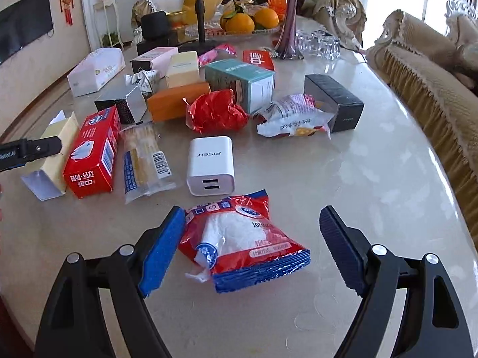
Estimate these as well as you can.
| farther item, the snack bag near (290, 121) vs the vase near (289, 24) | vase |
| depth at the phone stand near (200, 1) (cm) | 35.9 |
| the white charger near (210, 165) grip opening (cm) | 3.5 |
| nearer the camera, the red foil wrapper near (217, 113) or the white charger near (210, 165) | white charger |
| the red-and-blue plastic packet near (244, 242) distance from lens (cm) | 9.9 |
